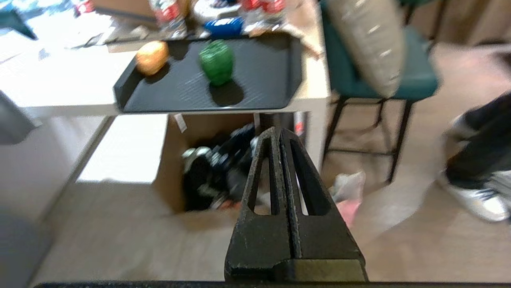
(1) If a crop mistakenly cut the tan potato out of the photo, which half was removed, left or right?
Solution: left
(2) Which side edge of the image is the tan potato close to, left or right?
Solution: left
